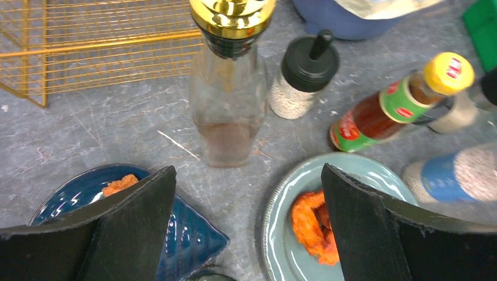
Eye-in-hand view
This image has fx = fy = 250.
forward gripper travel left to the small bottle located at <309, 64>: 6in
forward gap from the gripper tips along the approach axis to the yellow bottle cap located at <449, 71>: 3in
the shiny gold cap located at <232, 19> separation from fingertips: 3in
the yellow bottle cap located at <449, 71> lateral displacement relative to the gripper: right 6in
